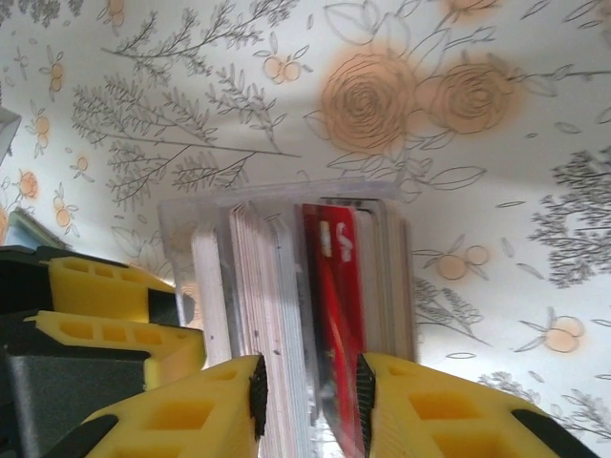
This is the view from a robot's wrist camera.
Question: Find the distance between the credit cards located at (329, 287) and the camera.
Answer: 11.1 cm.

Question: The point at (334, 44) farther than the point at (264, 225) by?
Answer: 4.2 cm.

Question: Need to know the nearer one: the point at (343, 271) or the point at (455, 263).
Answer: The point at (343, 271).

